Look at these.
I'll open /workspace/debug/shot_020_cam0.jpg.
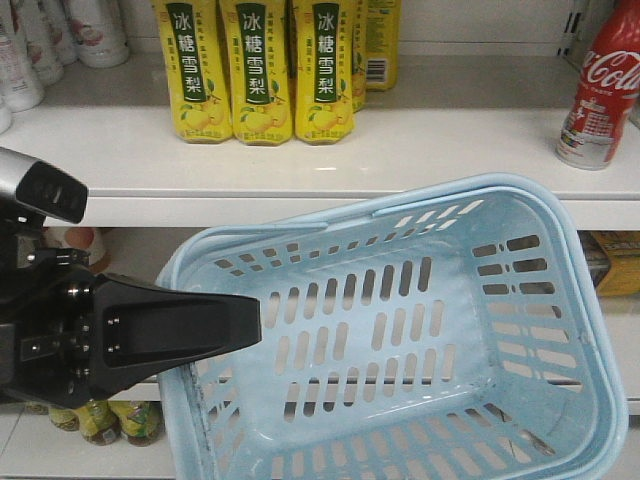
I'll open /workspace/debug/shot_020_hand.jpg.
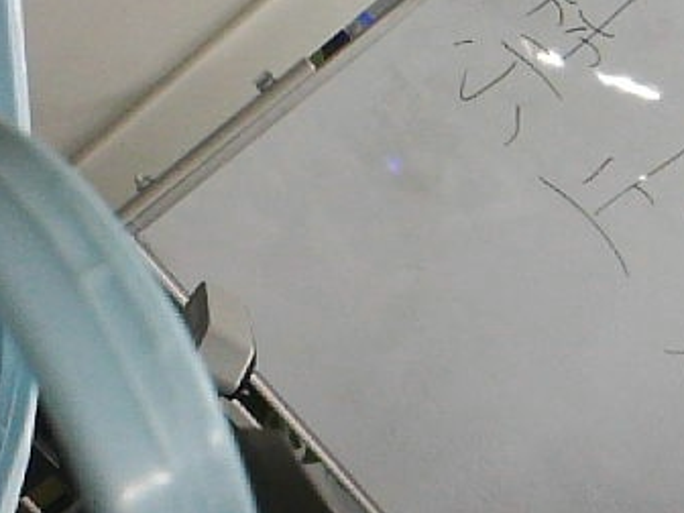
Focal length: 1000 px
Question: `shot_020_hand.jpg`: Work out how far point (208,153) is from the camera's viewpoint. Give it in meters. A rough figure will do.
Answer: Looks like 1.2 metres.

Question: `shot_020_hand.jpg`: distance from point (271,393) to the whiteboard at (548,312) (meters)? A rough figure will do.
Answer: Estimated: 0.4 metres.

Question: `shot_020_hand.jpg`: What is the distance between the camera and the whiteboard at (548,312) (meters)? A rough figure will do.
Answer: About 1.3 metres from the camera.

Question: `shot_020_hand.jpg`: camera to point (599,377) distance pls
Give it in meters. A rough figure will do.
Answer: 1.3 metres or so.

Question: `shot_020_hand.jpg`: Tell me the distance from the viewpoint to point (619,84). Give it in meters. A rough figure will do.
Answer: That's 1.2 metres.

